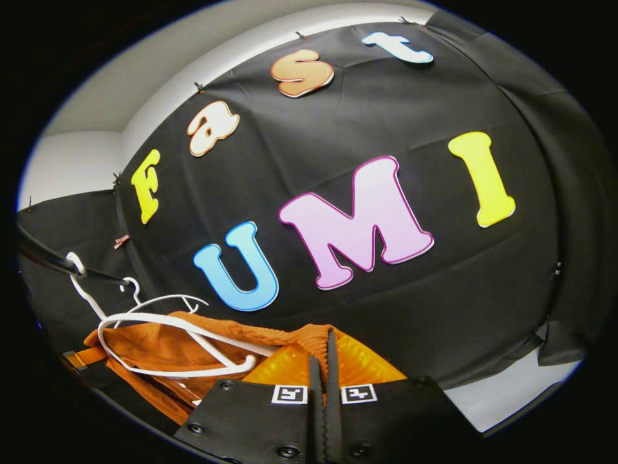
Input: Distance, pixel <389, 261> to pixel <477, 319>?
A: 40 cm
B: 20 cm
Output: A: 40 cm
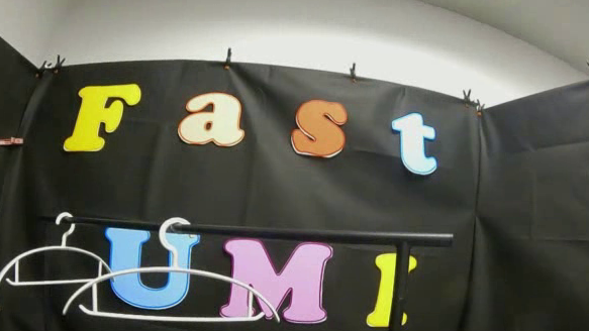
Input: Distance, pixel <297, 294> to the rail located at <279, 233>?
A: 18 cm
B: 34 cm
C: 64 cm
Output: C: 64 cm
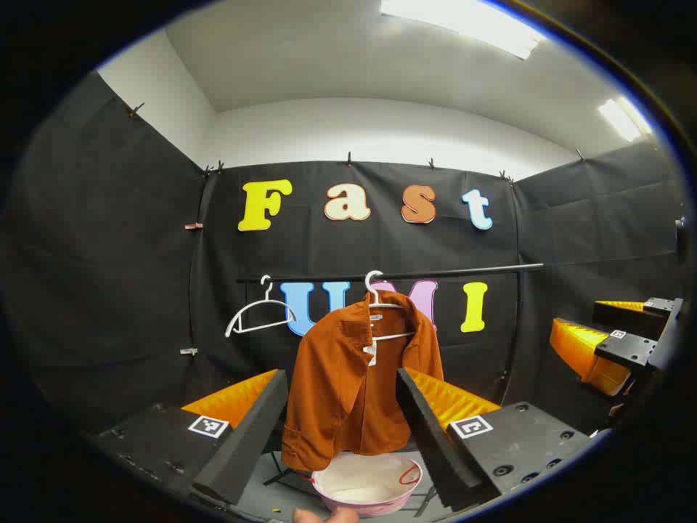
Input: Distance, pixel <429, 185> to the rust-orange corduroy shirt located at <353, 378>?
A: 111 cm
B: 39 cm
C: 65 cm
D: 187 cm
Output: A: 111 cm
